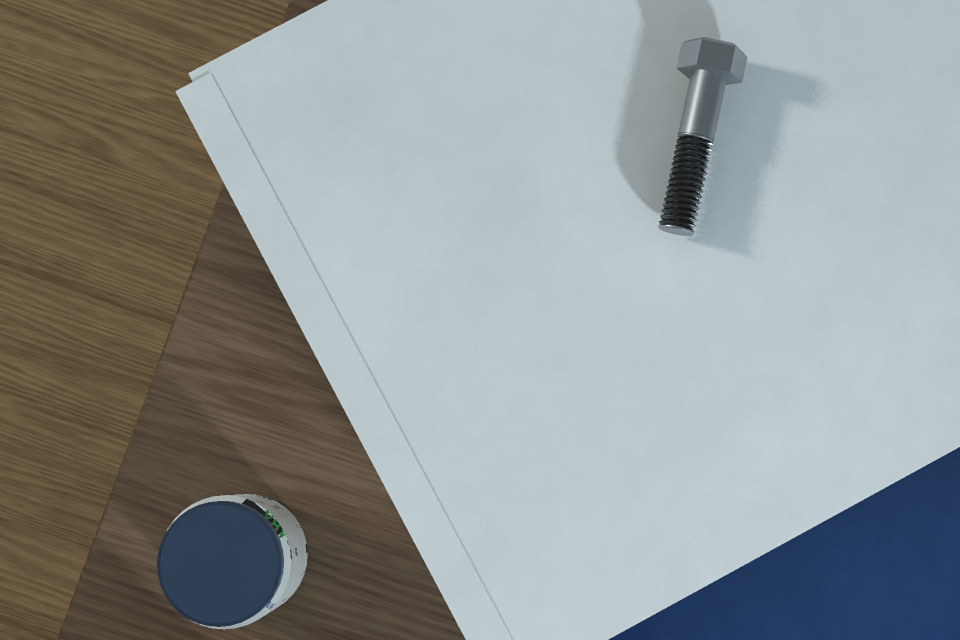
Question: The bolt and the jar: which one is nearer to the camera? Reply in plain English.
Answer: Of the bolt and the jar, nearest the camera position is the bolt.

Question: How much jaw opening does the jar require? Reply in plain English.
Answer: From the image, the width of the jar is estimated at 69 millimetres.

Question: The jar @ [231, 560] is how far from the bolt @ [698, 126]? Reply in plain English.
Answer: The jar @ [231, 560] lies at a distance from the bolt @ [698, 126] of about 428 millimetres.

